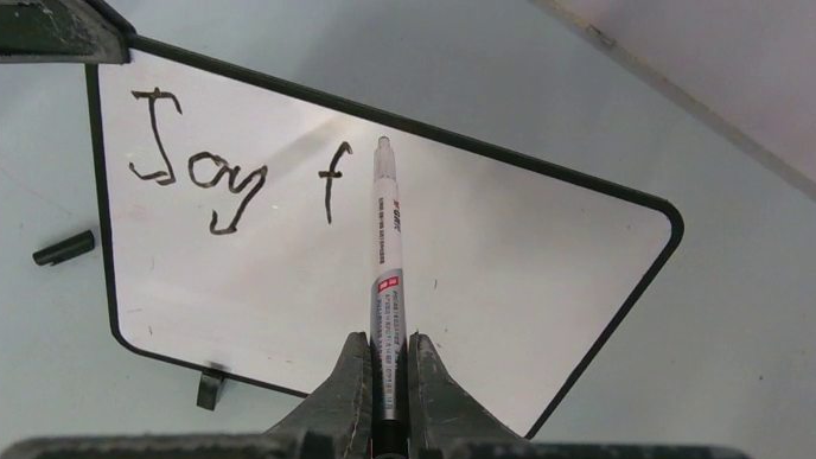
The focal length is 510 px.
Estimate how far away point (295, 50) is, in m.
0.439
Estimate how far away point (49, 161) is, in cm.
39.3
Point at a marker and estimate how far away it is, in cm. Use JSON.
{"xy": [389, 340], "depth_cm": 12.8}
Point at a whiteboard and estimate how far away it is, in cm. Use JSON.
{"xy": [540, 246], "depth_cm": 27.8}
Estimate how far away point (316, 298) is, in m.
0.315
